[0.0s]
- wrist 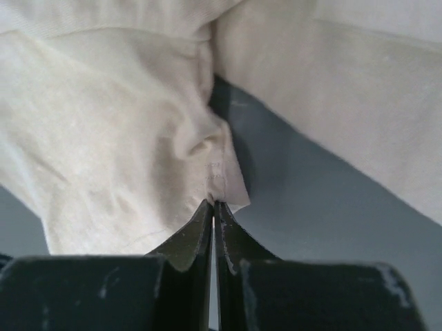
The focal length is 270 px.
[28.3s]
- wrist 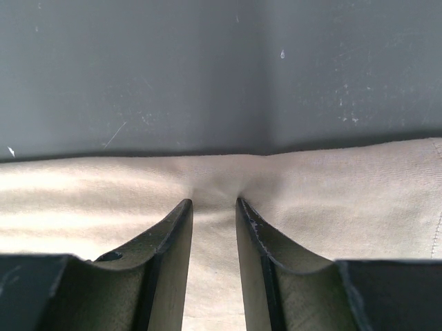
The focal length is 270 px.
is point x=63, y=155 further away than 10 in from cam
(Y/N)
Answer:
N
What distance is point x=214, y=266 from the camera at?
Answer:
Maybe 6.8 in.
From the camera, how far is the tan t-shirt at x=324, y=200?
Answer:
Maybe 5.6 in.
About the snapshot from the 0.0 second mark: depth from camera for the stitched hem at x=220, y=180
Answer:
Roughly 5.7 in.
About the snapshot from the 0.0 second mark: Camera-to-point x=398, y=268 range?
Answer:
It's about 5.7 in away.
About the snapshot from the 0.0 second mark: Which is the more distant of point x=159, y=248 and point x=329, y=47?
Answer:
It's point x=329, y=47.
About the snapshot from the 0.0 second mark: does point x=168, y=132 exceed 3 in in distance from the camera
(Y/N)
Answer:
Y
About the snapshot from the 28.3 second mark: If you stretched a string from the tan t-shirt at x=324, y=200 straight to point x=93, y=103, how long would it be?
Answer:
That's roughly 5.2 in.
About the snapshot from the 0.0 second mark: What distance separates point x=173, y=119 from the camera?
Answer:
Maybe 5.4 in.
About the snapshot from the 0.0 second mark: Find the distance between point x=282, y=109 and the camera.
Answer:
It's roughly 4.9 in from the lens.
